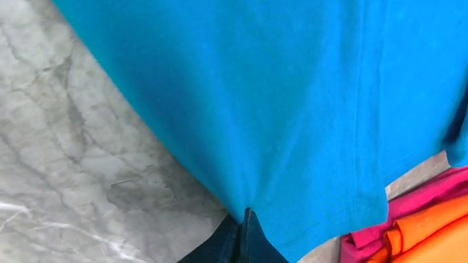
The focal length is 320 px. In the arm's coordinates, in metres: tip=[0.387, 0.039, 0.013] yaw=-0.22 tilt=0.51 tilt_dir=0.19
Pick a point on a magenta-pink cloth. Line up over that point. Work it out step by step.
Magenta-pink cloth: at (457, 181)
Where the gripper would land: (240, 215)
Gap right in the image ≈ 0.160 m
Gap up in the image ≈ -0.031 m, ignoring height (the point only appears above the landing spot because of the viewpoint)
Image right, in the arm's axes = (cos(yaw), sin(yaw)) = (cos(-0.22), sin(-0.22)) = (0.976, -0.218)
Image up, in the arm's axes = (-sin(yaw), cos(yaw)) = (0.218, 0.976)
Move = gap right × image right + gap up × image up = 0.160 × (0.976, -0.218) + (-0.031) × (0.218, 0.976) = (0.149, -0.065) m
Target = tip + move = (0.387, 0.039) + (0.149, -0.065) = (0.536, -0.026) m
Distance to move = √(0.149² + (-0.065)²) = 0.163 m
Lined up to begin with (within 0.02 m)? 0.163 ≥ 0.02, so no
